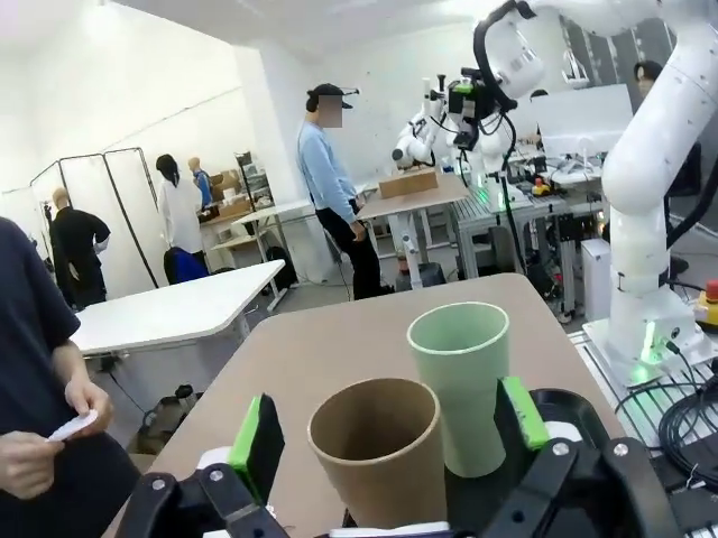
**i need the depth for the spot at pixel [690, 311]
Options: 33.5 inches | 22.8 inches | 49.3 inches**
22.8 inches

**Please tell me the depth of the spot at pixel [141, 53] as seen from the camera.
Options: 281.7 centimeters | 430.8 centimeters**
430.8 centimeters

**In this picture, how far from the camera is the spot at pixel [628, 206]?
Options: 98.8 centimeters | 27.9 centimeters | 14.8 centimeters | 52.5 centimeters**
52.5 centimeters

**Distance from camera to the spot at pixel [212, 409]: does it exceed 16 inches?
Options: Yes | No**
Yes

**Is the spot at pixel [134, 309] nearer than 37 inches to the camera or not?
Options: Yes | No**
No

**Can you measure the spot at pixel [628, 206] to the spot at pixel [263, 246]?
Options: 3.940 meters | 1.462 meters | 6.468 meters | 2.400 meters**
3.940 meters

